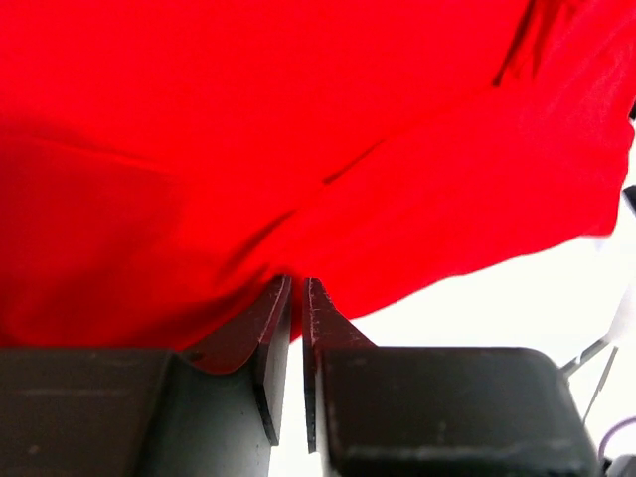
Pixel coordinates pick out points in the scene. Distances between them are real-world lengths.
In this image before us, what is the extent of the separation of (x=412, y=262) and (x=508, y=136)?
93 millimetres

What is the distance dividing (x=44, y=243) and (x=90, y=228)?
0.46 inches

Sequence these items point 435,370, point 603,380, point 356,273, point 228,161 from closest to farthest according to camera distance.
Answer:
point 435,370
point 228,161
point 356,273
point 603,380

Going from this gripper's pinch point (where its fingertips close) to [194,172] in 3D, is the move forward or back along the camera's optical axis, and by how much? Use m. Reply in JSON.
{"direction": "back", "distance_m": 0.028}

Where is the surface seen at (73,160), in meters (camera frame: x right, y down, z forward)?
(-0.060, -0.021, 0.098)

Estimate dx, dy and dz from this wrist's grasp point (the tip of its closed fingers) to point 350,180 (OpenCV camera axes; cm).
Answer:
(2.1, -4.2, 0.8)

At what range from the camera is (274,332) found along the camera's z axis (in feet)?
0.348

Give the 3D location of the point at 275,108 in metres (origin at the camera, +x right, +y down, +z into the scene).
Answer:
(-0.012, -0.044, 0.130)

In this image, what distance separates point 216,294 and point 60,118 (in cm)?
6.8

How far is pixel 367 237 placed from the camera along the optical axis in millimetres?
171

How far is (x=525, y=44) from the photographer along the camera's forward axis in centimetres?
19.7

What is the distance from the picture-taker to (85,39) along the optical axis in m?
0.091

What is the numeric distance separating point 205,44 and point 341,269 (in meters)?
0.101

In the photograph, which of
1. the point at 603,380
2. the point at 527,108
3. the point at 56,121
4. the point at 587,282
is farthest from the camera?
the point at 603,380

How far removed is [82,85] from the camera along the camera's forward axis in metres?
0.095

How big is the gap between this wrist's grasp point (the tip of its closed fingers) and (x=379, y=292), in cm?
5.5

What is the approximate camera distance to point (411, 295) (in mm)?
210

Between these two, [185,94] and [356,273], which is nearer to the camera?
[185,94]

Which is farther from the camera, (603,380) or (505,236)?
(603,380)

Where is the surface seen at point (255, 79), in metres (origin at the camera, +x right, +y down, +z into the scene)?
(-0.017, -0.051, 0.121)

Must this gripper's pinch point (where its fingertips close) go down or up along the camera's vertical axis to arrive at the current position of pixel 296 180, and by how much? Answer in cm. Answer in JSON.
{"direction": "up", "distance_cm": 4.0}

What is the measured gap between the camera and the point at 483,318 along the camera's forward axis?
0.283 meters

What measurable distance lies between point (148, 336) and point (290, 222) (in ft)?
0.202

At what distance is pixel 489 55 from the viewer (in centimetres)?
18.6

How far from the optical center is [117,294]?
117 millimetres

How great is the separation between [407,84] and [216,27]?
0.281ft

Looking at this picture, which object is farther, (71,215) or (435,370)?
(71,215)
